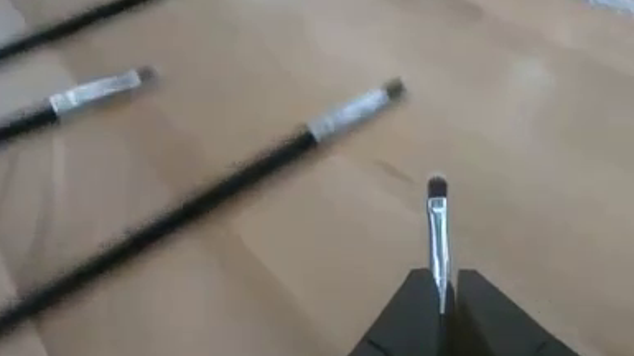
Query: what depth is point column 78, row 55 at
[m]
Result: 0.236 m
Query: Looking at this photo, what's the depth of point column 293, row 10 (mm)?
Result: 235 mm
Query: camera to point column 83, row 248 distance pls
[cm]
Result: 15.8 cm
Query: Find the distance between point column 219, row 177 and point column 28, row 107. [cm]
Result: 9.2 cm
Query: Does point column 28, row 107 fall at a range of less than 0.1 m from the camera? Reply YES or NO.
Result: NO
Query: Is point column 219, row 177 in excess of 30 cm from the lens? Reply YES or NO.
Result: NO
